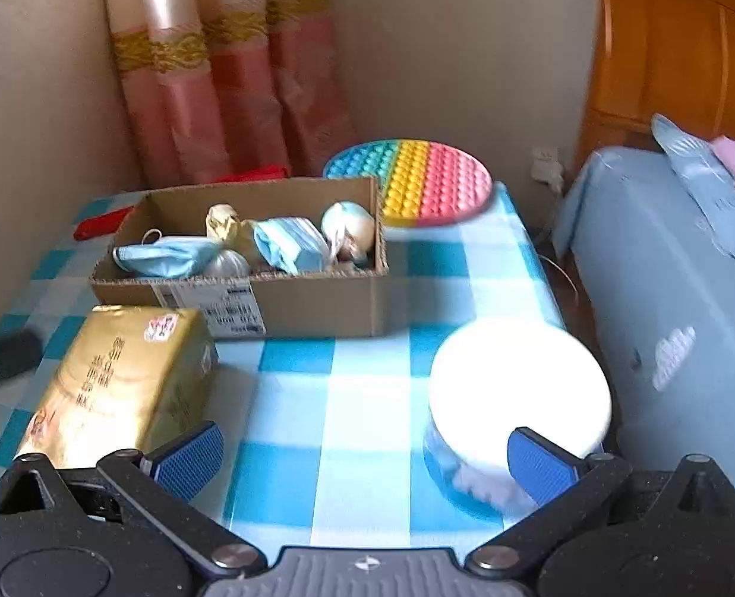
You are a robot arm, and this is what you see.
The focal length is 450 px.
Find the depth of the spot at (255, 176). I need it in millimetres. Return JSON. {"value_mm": 478}
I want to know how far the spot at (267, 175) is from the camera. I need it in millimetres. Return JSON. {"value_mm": 475}
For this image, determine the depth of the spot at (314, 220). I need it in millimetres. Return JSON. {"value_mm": 398}
